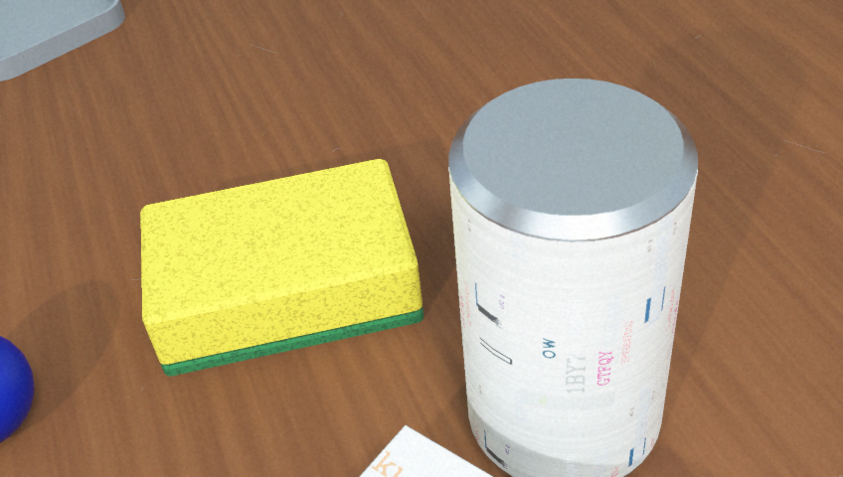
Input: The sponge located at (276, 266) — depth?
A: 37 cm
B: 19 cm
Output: A
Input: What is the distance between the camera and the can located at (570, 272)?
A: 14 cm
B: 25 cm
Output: B
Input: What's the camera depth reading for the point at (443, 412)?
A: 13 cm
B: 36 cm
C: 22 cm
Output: B
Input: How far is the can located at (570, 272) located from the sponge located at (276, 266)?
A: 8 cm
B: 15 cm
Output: B
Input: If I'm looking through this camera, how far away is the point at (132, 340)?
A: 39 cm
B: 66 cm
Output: A
